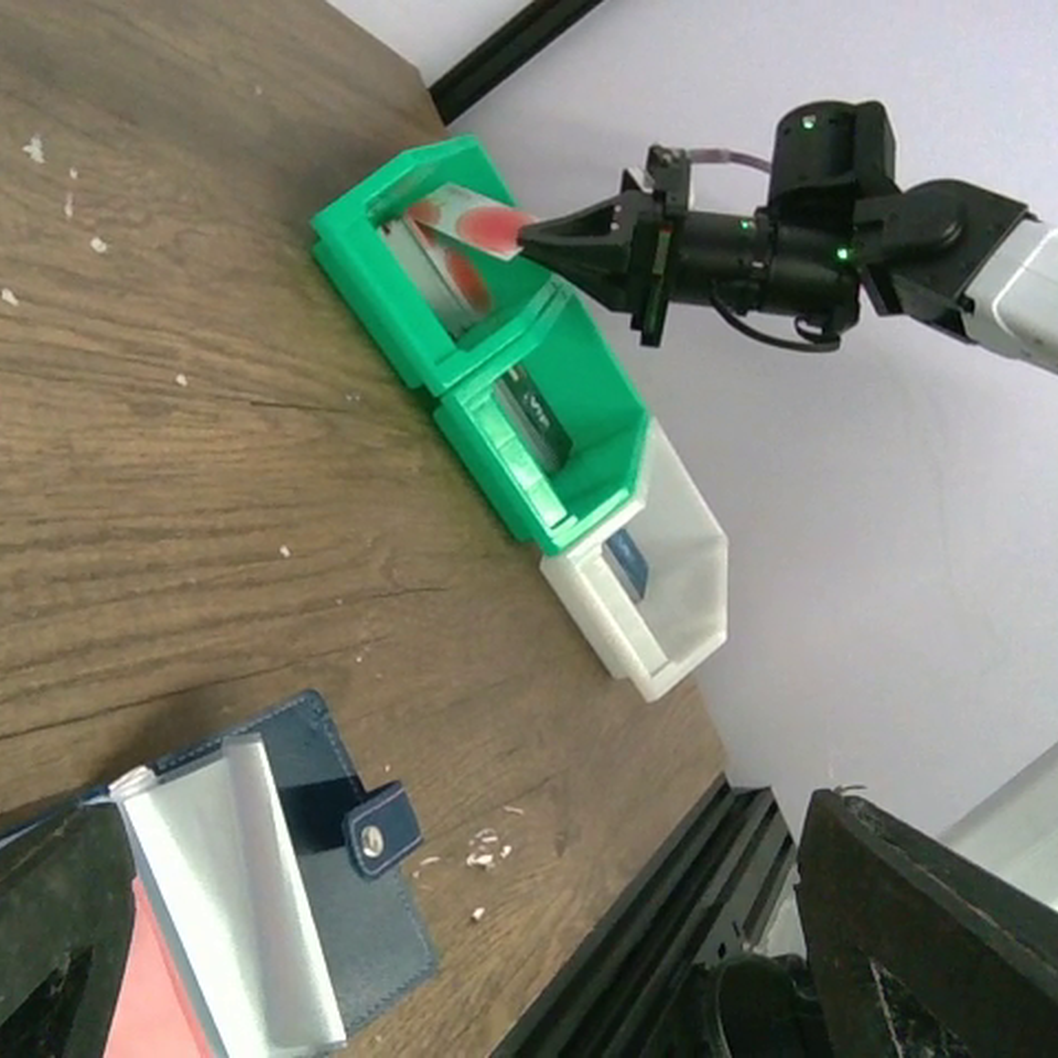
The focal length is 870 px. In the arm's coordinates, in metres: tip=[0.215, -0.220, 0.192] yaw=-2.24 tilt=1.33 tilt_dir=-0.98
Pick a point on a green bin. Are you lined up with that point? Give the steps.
Green bin: at (364, 261)
Spot straight below the gripper: left of the picture
Error right in the picture ≈ 0.089 m
Error up in the picture ≈ 0.400 m
Picture right, in the arm's axes = (cos(yaw), sin(yaw)) = (cos(-2.24), sin(-2.24)) = (-0.620, -0.784)
Picture up, in the arm's axes = (-sin(yaw), cos(yaw)) = (0.784, -0.620)
Move = error right × picture right + error up × picture up = 0.089 × (-0.620, -0.784) + 0.400 × (0.784, -0.620) = (0.258, -0.318) m
New position = tip + move = (0.215, -0.220) + (0.258, -0.318) = (0.473, -0.538) m
Distance to move = √(0.258² + (-0.318)²) = 0.409 m
Lined up (within 0.02 m)? 0.409 ≥ 0.02, so no
